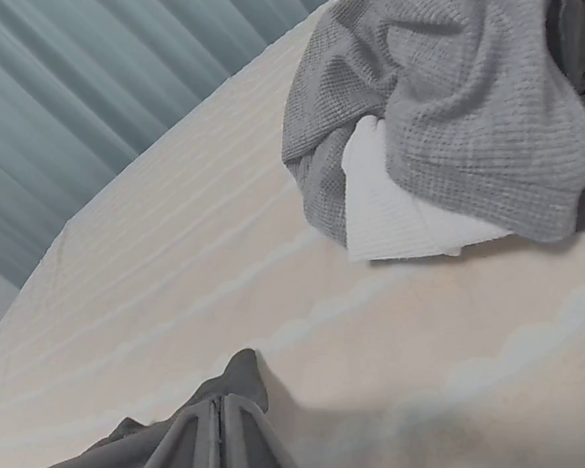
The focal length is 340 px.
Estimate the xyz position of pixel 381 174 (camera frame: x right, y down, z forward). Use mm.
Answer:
(49, -32, 188)

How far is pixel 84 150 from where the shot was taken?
1.423 metres

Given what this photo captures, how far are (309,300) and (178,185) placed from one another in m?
0.415

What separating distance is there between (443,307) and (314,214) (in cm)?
11.1

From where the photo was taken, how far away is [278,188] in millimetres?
344

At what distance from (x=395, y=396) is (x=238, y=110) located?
617 mm

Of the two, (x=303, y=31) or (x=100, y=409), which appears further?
(x=303, y=31)

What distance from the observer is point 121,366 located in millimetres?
300

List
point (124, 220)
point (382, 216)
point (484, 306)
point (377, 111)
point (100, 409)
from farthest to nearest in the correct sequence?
point (124, 220) > point (100, 409) > point (377, 111) > point (382, 216) > point (484, 306)

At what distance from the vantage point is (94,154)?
144.3 centimetres

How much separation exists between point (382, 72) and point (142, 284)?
34.6 cm

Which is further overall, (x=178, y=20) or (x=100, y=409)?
(x=178, y=20)

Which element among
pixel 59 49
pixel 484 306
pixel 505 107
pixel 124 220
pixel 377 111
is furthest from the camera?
pixel 59 49

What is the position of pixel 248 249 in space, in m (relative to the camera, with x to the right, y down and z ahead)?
(-0.039, 0.014, 0.307)

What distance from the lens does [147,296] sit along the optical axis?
363mm

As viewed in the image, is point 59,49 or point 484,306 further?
point 59,49

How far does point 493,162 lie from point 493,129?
0.012 meters

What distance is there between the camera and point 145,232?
1.682 ft

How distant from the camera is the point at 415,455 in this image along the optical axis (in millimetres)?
132

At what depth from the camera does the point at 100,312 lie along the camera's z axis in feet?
1.357

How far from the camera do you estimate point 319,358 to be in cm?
19.3

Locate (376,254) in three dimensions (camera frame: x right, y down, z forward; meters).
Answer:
(0.047, 0.011, 0.194)

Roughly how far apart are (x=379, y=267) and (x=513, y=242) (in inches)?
3.03
